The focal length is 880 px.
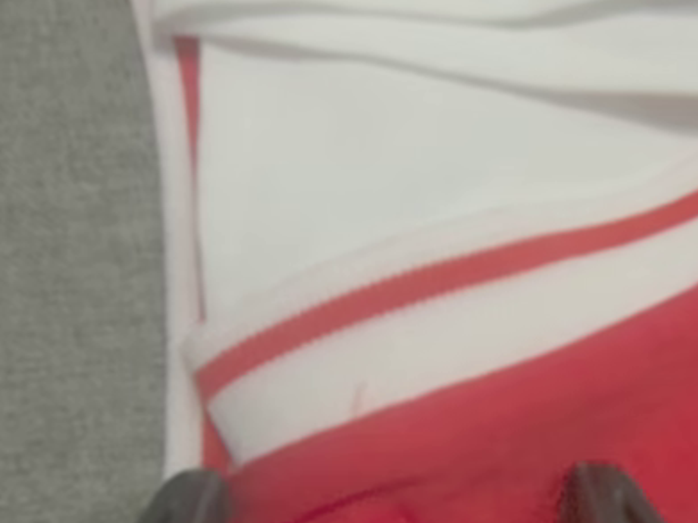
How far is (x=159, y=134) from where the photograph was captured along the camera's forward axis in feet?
0.41

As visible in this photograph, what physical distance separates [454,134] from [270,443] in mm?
50

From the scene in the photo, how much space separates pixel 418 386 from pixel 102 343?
0.04 m

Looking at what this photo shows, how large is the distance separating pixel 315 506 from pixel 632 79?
0.243 feet

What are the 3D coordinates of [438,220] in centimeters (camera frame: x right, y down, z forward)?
(1.2, -0.5, 12.0)

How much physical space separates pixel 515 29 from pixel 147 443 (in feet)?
0.25

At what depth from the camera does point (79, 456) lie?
0.10 meters

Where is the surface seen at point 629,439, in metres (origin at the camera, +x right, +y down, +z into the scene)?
(0.038, 0.024, 0.114)

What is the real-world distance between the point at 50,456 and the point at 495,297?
2.29 inches

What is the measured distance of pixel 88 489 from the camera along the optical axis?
103mm

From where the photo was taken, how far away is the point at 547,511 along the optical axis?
0.11m

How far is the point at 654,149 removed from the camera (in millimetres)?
128

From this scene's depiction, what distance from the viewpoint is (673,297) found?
118mm

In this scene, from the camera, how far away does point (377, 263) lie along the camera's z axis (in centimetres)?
11.4

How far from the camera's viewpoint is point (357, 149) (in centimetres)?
12.4

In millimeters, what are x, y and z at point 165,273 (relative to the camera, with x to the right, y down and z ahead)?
(-24, 2, 118)

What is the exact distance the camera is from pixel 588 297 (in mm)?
116
